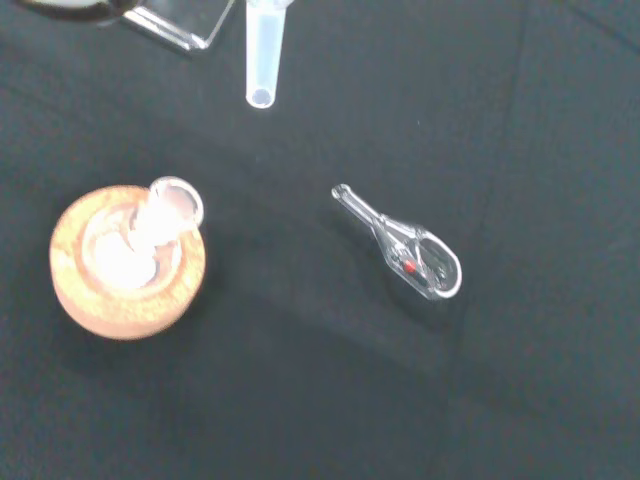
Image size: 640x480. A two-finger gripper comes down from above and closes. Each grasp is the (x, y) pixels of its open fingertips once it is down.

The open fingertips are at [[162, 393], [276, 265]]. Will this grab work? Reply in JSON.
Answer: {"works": false, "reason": "misses"}

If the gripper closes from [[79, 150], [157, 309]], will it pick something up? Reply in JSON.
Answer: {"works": false, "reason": "slips"}

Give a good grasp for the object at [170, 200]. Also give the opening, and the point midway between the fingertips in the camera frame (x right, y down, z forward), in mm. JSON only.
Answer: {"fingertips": [[47, 294], [179, 172]], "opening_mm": 90, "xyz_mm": [-100, -6, 301]}

